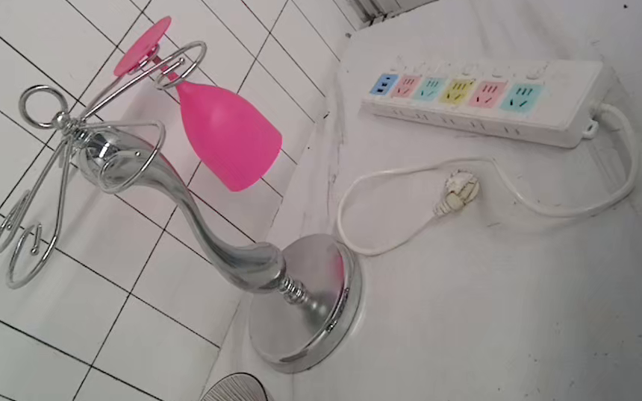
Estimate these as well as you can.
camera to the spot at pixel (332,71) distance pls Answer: 814 mm
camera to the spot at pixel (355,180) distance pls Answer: 594 mm
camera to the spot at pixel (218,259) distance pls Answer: 487 mm
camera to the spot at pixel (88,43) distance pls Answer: 532 mm
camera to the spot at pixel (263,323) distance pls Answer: 565 mm
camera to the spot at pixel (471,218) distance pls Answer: 494 mm
